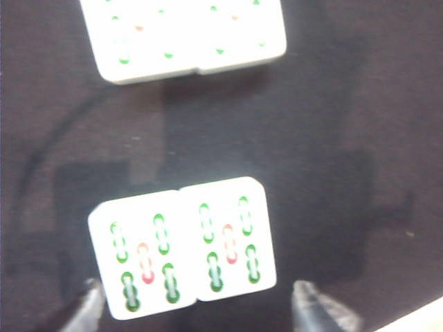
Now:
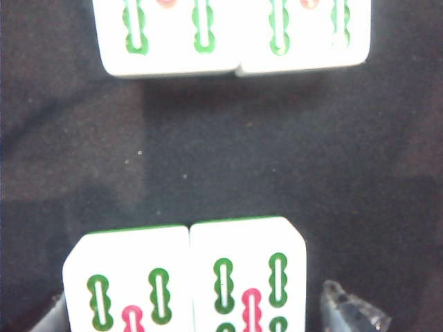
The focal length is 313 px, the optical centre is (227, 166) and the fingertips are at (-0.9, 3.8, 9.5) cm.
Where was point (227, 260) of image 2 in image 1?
[207, 204]
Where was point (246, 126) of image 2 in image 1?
[212, 111]
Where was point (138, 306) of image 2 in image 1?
[147, 242]
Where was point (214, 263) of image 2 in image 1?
[198, 208]
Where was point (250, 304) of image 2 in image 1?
[228, 236]
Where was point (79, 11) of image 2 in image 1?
[81, 40]
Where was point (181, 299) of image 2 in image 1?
[176, 235]
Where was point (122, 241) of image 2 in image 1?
[130, 200]
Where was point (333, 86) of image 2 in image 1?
[272, 74]
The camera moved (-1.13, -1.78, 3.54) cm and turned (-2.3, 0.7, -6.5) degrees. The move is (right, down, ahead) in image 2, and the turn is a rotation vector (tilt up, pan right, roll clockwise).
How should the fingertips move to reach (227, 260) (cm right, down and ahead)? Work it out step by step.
Same point in image 1: (207, 204)
Lens distortion: small
Corrected for the turn = (207, 204) rotated by (2.3, -0.7, 6.5) degrees = (200, 189)
Disparity in y = 189 - 260 = -71 px
Pixels from centre = 189 - 166 = 23 px
Depth = (focal length × move down - pixels from centre × move ahead) / disparity = (313 × (-1.78) - 23 × 3.54) / (-71) = (-557.14 - 81.42) / (-71) = -638.56 / (-71) = 9.0 cm
Right of the camera = (x - centre x) × depth / focal length = (227 - 227) × 9.0 / 313 = 0.0 cm
Down from the camera = (y - centre y) × depth / focal length = (260 - 166) × 9.0 / 313 = 2.7 cm
From the fingertips = (right, down, depth) - fingertips = (0.0, 2.7, 9.0) - (-0.9, 3.8, 9.5) = (0.9, -1.1, -0.5) cm
Between the fingers? maybe
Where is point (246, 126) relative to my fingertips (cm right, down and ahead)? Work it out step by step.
Same point in image 1: (212, 111)
Lens distortion: small
Corrected for the turn = (212, 111) rotated by (2.3, -0.7, 6.5) degrees = (215, 96)
Disparity in x = 215 - 246 = -31 px
Pixels from centre = 215 - 227 = -12 px
Depth = (focal length × move right - pixels from centre × move ahead) / disparity = (313 × (-1.13) - (-12) × 3.54) / (-31) = (-353.69 - (-42.48)) / (-31) = -311.21 / (-31) = 10.0 cm
Right of the camera = (x - centre x) × depth / focal length = (246 - 227) × 10.0 / 313 = 0.6 cm
Down from the camera = (y - centre y) × depth / focal length = (126 - 166) × 10.0 / 313 = -1.3 cm
From the fingertips = (right, down, depth) - fingertips = (0.6, -1.3, 10.0) - (-0.9, 3.8, 9.5) = (1.5, -5.1, 0.5) cm
Between the fingers? no
